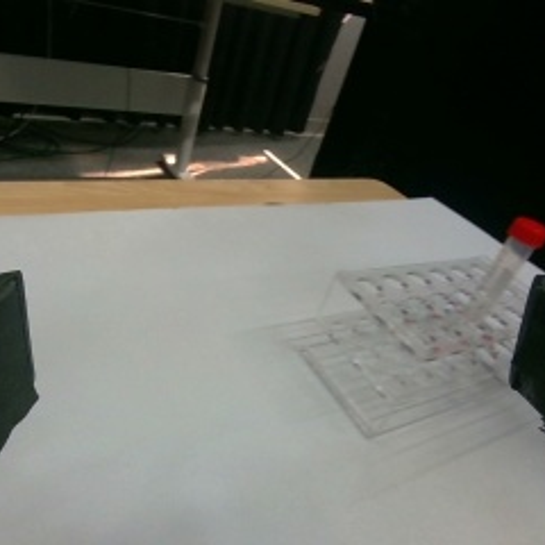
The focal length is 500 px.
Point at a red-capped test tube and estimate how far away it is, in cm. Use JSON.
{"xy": [530, 232], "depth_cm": 31.0}
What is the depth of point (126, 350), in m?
0.315
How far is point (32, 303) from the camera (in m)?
0.328
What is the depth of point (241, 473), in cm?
26.3
